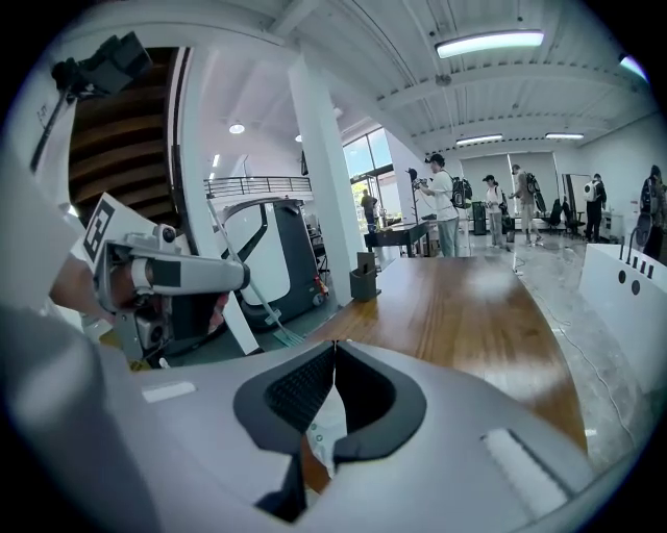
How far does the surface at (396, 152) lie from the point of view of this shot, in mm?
4511mm
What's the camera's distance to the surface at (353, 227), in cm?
115.8cm
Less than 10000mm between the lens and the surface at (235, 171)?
yes
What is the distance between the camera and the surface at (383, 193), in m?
5.689m
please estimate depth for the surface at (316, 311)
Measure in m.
1.355m
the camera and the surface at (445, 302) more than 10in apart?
yes
